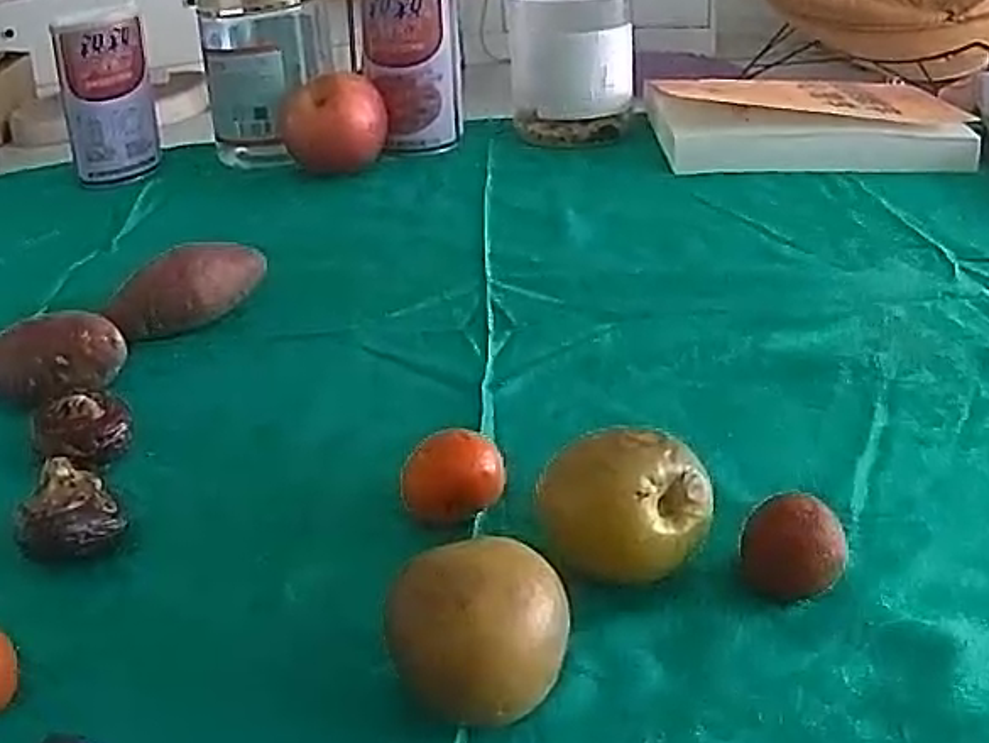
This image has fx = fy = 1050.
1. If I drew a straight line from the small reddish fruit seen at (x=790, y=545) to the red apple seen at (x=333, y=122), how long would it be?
around 428 mm
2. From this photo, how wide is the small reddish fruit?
around 32 mm
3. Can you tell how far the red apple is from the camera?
around 599 mm
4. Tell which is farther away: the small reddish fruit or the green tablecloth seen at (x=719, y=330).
the green tablecloth
